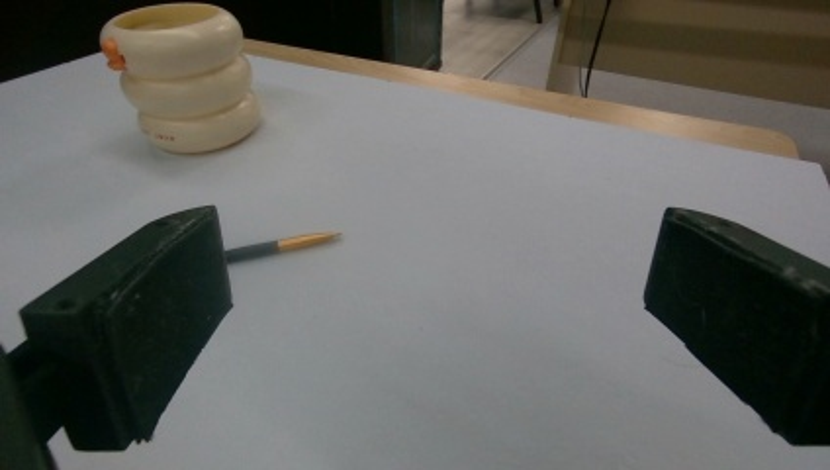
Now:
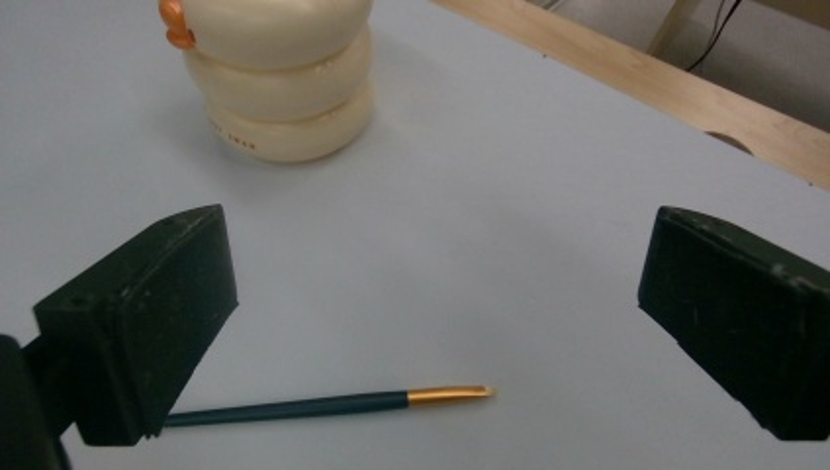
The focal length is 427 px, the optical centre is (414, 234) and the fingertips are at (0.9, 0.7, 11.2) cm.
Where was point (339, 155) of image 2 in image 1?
[238, 146]
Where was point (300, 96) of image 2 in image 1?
[199, 96]
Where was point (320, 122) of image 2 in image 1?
[218, 118]
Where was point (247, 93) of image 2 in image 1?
[163, 96]
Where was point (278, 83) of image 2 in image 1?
[183, 87]
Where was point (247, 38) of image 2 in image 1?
[158, 55]
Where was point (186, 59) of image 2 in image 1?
[121, 82]
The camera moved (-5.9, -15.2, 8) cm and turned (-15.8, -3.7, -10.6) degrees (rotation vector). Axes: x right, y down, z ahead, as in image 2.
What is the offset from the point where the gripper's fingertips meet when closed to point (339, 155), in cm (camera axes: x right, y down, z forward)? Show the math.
Match in image 1: (238, 146)
Lens distortion: small
With the camera's turn undone = (238, 146) rotated by (15.8, 3.7, 10.6) degrees = (284, -16)
Parallax in y = -16 - 155 = -171 px
Pixels from centre = -16 - 234 = -250 px
Depth = (focal length · move down - pixels from centre · move ahead) / parallax = (427 · (-15.2) - (-250) · 8) / (-171) = (-6490.4 - (-2000)) / (-171) = -4490.4 / (-171) = 26.3 cm
Right of the camera = (x - centre x) · depth / focal length = (339 - 414) · 26.3 / 427 = -4.6 cm
Down from the camera = (y - centre y) · depth / focal length = (155 - 234) · 26.3 / 427 = -4.9 cm
From the fingertips = (right, down, depth) - fingertips = (-4.6, -4.9, 26.3) - (0.9, 0.7, 11.2) = (-5.5, -5.6, 15.1) cm
If I closed now, would that point be between the fingertips? no
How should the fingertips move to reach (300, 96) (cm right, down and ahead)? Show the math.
Match in image 1: (199, 96)
Lens distortion: small
With the camera's turn undone = (199, 96) rotated by (15.8, 3.7, 10.6) degrees = (246, -85)
Parallax in y = -85 - 96 = -181 px
Pixels from centre = -85 - 234 = -319 px
Depth = (focal length · move down - pixels from centre · move ahead) / parallax = (427 · (-15.2) - (-319) · 8) / (-181) = (-6490.4 - (-2552)) / (-181) = -3938.4 / (-181) = 21.8 cm
Right of the camera = (x - centre x) · depth / focal length = (300 - 414) · 21.8 / 427 = -5.8 cm
Down from the camera = (y - centre y) · depth / focal length = (96 - 234) · 21.8 / 427 = -7.0 cm
From the fingertips = (right, down, depth) - fingertips = (-5.8, -7.0, 21.8) - (0.9, 0.7, 11.2) = (-6.7, -7.7, 10.6) cm
If I closed now, would that point be between the fingertips? no
